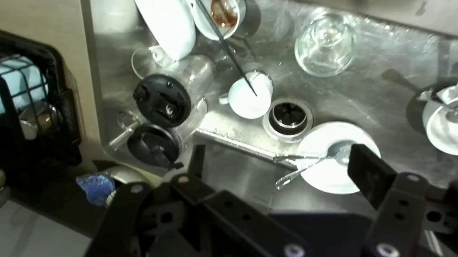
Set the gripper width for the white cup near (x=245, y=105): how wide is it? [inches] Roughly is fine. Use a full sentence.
A gripper closing on the white cup near (x=245, y=105) needs an opening of about 4 in.
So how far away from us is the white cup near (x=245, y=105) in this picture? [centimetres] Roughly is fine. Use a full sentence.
The camera is separated from the white cup near (x=245, y=105) by 56 cm.
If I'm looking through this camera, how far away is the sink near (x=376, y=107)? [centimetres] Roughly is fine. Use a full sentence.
The estimated depth of the sink near (x=376, y=107) from the camera is 54 cm.
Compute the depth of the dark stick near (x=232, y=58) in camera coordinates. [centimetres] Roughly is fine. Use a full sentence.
The distance between the lens and the dark stick near (x=232, y=58) is 56 cm.
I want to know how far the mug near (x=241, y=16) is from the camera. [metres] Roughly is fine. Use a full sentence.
The camera is separated from the mug near (x=241, y=16) by 0.50 m.
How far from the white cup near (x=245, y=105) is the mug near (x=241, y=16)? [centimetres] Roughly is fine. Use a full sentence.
distance from the mug near (x=241, y=16) to the white cup near (x=245, y=105) is roughly 18 cm
